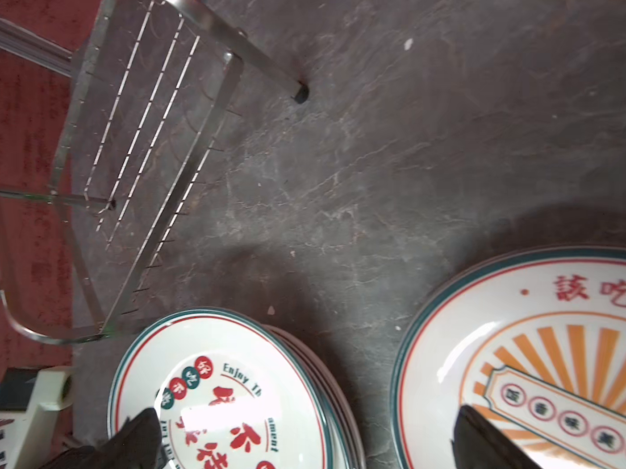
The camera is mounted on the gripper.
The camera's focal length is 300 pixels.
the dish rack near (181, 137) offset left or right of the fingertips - left 153 mm
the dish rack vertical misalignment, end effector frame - up 40 mm
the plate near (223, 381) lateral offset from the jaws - left 66 mm
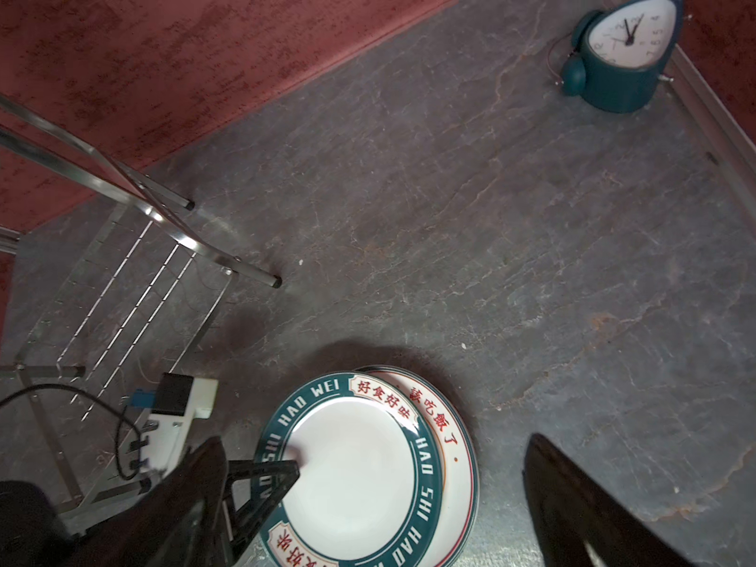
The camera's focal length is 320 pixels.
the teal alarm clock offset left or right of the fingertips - right 248 mm
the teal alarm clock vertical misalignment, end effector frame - up 139 mm
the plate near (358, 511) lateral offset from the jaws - left 9 mm
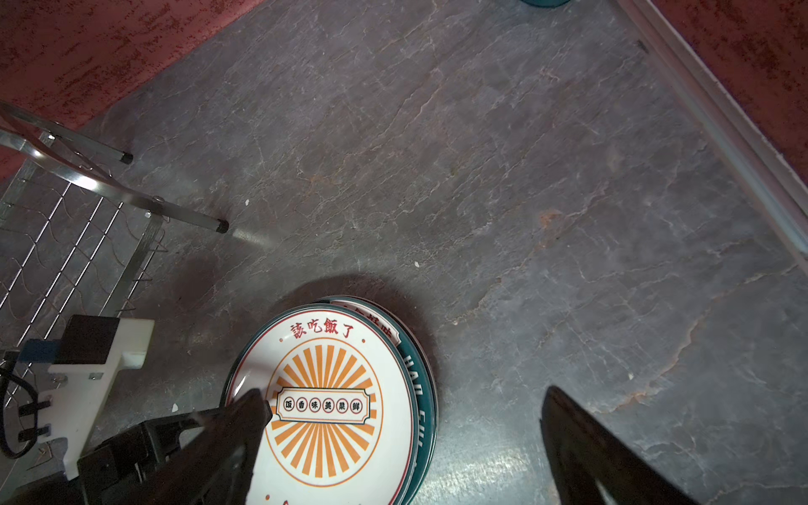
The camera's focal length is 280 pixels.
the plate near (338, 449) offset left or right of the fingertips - left 48 mm
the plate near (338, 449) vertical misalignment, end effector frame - down 158 mm
